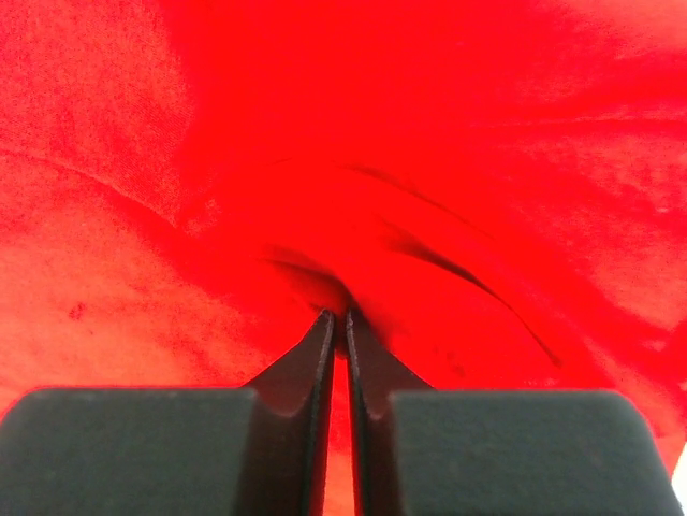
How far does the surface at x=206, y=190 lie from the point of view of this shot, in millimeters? Its depth is about 138 millimeters.
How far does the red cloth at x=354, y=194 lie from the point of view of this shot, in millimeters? Its depth is about 132 millimeters.
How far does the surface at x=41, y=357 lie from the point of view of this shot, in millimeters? Its depth is about 186 millimeters.
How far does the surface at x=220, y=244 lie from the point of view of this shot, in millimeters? Its depth is about 148 millimeters.
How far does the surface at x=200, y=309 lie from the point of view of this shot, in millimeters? Its depth is about 166 millimeters.
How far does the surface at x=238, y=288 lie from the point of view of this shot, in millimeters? Its depth is about 160 millimeters.
